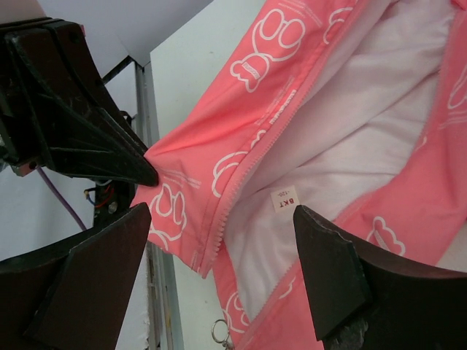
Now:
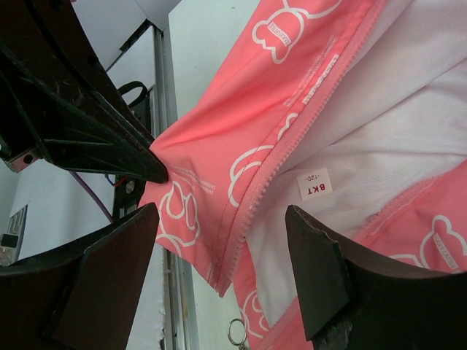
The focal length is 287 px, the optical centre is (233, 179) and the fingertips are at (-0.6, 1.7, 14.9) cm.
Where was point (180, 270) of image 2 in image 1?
[163, 284]
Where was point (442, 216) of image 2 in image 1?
[379, 217]
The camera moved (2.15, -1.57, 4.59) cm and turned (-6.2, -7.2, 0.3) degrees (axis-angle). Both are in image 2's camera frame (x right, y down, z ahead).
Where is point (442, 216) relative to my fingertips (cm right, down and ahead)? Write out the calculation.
Match in image 1: (379, 217)
Lens distortion: small
Corrected for the turn = (379, 217) rotated by (6.2, 7.2, -0.3) degrees = (426, 186)
Shift in y = 186 - 216 = -30 px
Pixels from centre = 186 - 179 = 7 px
Depth = (focal length * move down - pixels from centre * move ahead) / shift = (287 * (-1.57) - 7 * 4.59) / (-30) = (-450.59 - 32.13) / (-30) = -482.72 / (-30) = 16.1 cm
Right of the camera ~ 11.9 cm
Down from the camera ~ 2.1 cm
Offset = (right, down, depth) - fingertips = (11.9, 2.1, 16.1) - (-0.6, 1.7, 14.9) = (12.5, 0.4, 1.2) cm
Between the fingers? no
